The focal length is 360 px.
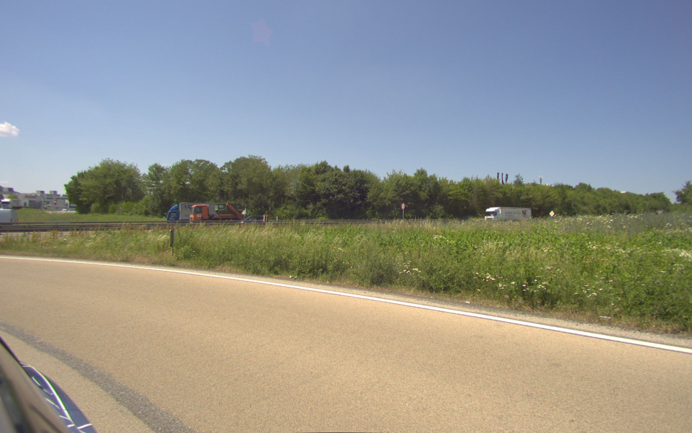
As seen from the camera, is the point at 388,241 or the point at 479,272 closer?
the point at 479,272

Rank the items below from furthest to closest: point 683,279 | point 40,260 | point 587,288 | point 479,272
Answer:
point 40,260 > point 479,272 > point 587,288 > point 683,279

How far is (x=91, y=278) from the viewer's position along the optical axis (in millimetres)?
8447

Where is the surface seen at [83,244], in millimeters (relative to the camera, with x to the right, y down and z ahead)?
(-11623, 1273, 16271)

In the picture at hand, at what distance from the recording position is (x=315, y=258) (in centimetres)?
853

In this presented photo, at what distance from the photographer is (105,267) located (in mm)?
10081

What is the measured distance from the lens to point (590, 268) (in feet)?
24.0

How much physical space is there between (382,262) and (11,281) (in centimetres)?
863

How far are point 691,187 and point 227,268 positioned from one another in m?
83.4

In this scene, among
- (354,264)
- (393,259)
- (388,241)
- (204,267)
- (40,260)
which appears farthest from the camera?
(40,260)

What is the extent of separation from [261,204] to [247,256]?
7103 cm

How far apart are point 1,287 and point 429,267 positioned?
29.7 feet

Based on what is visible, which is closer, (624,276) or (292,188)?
(624,276)

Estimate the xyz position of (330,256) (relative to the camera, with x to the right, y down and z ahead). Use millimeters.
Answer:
(-234, 886, 8078)

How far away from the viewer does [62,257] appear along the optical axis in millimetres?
12205

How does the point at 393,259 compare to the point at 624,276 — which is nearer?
the point at 624,276

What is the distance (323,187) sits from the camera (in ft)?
256

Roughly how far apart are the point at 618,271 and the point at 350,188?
73369mm

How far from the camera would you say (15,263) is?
37.2 feet

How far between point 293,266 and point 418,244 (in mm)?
3469

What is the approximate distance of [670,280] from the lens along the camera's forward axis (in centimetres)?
465

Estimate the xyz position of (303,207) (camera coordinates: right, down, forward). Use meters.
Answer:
(-8.19, -1.60, 79.40)

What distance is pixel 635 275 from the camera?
210 inches
